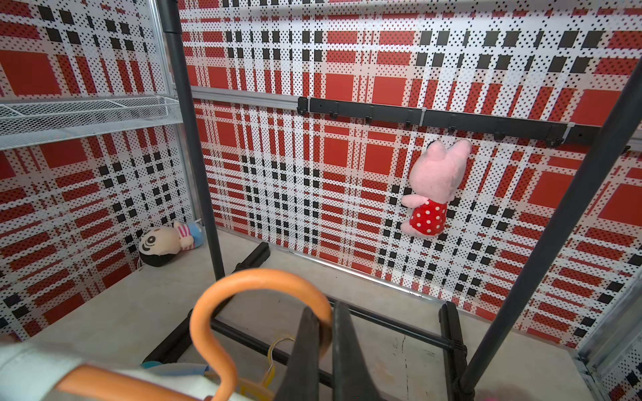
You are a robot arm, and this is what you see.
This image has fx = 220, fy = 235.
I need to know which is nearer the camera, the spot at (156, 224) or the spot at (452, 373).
The spot at (452, 373)
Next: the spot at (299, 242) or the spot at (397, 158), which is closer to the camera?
The spot at (397, 158)
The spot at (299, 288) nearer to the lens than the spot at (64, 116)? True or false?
True
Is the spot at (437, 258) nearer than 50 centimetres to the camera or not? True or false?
False
